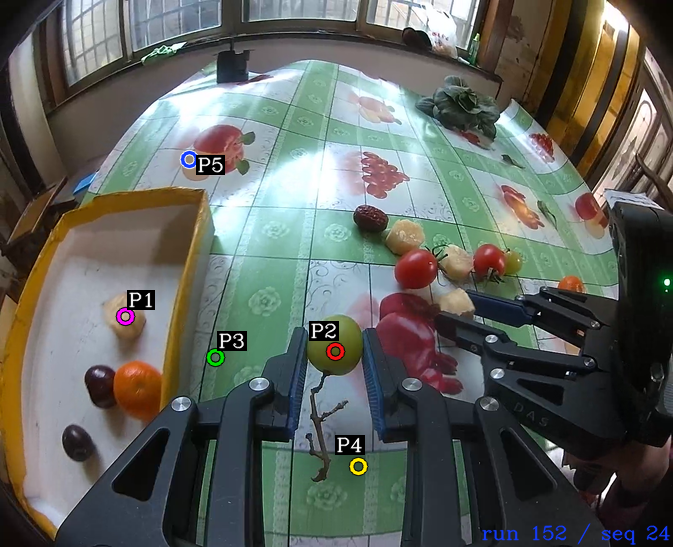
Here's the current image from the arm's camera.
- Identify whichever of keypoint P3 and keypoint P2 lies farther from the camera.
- keypoint P3
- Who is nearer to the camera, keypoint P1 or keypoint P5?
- keypoint P1
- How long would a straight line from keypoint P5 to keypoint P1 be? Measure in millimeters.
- 184 millimeters
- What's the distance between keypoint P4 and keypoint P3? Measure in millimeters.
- 111 millimeters
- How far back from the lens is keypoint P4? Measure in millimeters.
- 119 millimeters
